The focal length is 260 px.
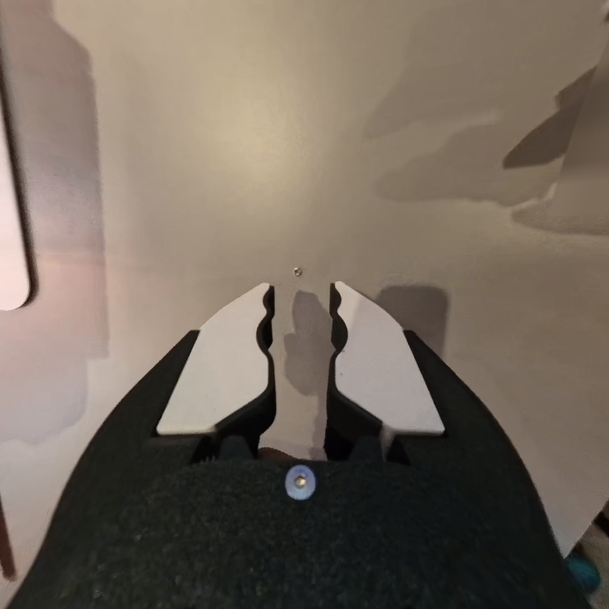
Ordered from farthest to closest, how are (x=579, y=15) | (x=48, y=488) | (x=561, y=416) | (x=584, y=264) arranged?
(x=48, y=488) > (x=561, y=416) > (x=584, y=264) > (x=579, y=15)

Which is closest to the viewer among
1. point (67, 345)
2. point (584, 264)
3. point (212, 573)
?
point (212, 573)

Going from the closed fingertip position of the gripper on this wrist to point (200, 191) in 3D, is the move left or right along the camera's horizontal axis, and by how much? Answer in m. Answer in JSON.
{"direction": "left", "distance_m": 0.070}

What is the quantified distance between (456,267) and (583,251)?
0.252 ft

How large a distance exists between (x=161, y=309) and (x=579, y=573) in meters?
1.952

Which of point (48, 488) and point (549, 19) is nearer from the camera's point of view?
point (549, 19)

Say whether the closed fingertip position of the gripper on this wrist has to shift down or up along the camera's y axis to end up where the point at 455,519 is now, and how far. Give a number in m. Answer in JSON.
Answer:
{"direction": "down", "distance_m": 0.047}

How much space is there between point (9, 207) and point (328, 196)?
23.1 cm

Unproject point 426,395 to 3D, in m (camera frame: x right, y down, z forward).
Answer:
(0.034, 0.025, 0.070)

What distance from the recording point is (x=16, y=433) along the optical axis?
258 millimetres

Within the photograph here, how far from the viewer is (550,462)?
0.210 metres

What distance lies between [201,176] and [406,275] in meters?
0.156

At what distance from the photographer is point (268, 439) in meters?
0.231

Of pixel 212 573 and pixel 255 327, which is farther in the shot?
pixel 255 327

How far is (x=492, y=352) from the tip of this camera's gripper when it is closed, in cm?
15.5

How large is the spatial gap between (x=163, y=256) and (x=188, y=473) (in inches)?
7.00

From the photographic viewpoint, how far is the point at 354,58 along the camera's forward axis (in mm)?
146

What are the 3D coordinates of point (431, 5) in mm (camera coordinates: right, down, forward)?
(68, -160, 136)

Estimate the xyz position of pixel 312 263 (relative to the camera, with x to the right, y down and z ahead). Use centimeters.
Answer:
(0.6, -3.0, 18.3)

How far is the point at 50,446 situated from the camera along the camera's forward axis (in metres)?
0.259

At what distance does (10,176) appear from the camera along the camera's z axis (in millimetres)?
179

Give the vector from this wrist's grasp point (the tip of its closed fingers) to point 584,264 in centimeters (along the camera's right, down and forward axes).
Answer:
(18.4, -1.7, 2.3)

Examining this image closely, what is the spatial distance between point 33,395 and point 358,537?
335 millimetres

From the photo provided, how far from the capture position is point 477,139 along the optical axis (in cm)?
15.2

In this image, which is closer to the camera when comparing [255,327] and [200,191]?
[255,327]

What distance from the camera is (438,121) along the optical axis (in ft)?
0.497

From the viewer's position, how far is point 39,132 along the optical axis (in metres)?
0.174
